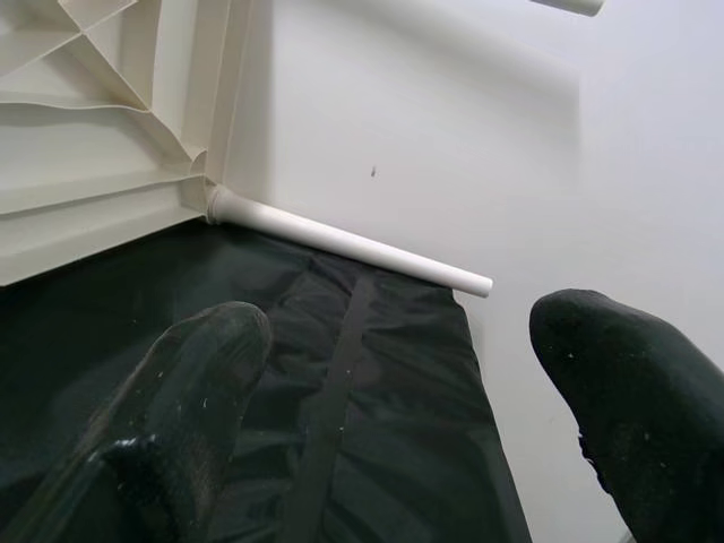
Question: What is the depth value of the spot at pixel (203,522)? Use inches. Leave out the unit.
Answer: 2.7

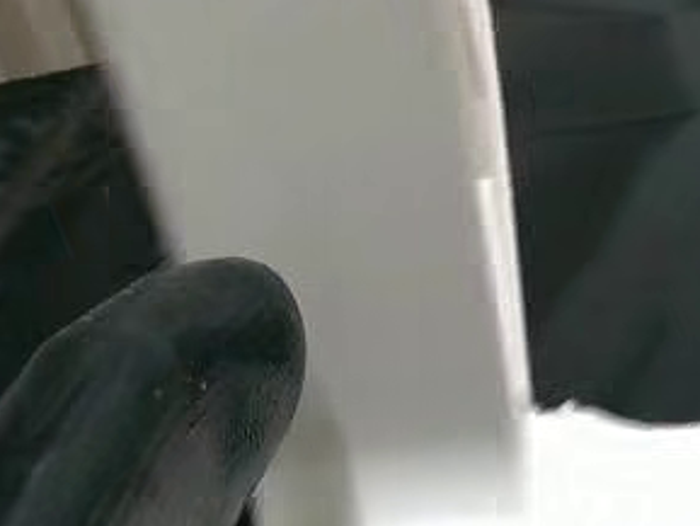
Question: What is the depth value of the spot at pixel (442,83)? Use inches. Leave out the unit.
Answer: 4.4

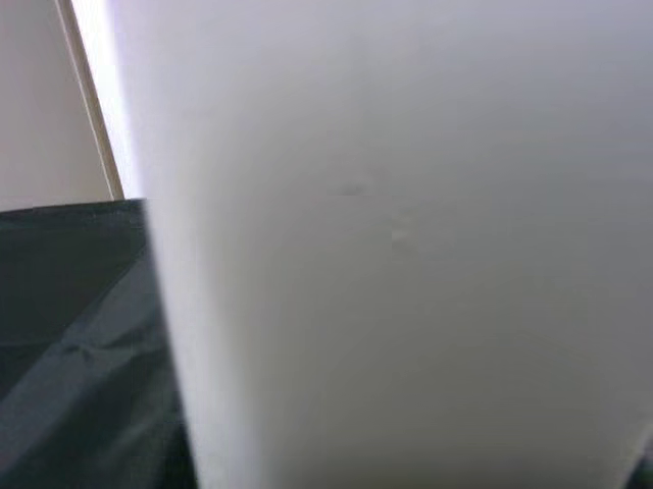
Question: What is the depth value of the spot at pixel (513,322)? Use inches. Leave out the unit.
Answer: 2.7

